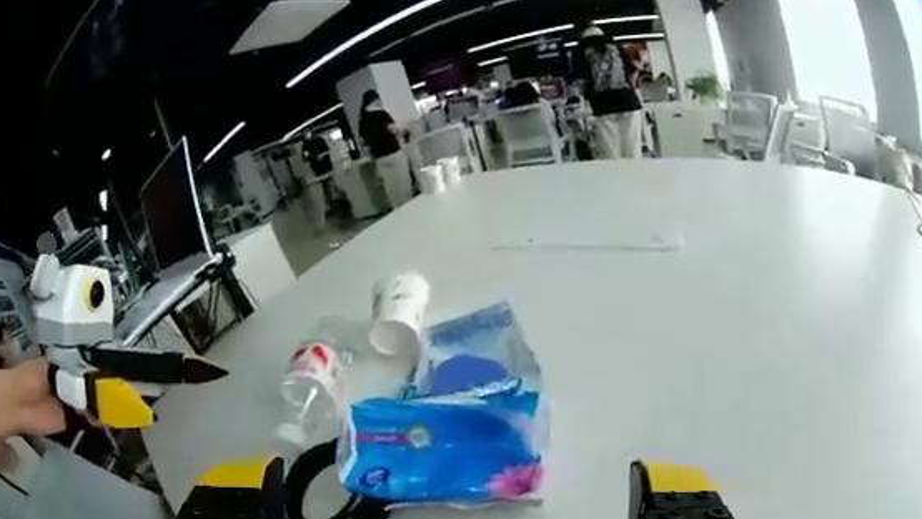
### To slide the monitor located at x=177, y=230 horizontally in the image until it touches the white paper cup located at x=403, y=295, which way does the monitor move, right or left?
Right.

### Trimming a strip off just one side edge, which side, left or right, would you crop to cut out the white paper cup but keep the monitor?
Right.

